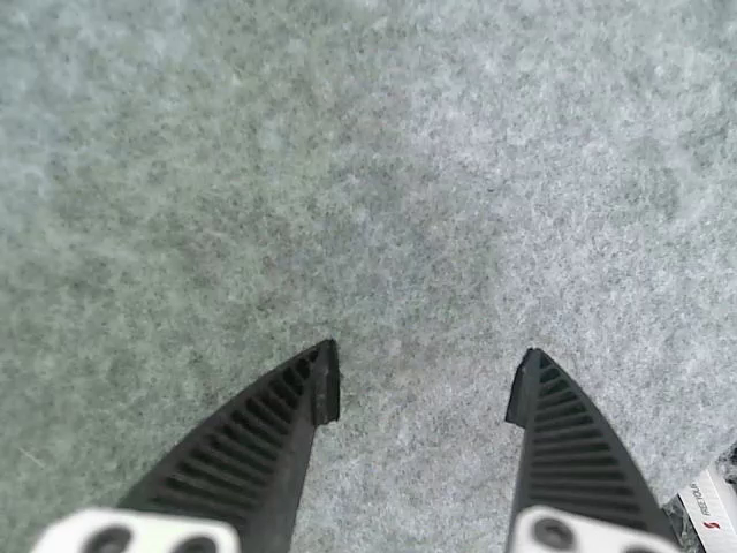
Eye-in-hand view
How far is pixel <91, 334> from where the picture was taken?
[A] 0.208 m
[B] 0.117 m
B
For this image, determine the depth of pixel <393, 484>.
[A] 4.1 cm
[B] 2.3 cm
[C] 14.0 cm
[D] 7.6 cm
C
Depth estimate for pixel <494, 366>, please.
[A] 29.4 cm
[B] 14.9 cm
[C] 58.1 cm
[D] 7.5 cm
B
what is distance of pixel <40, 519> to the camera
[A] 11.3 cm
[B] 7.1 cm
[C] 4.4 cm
A
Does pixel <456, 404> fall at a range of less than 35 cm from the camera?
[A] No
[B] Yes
B
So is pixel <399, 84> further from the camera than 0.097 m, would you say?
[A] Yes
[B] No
A
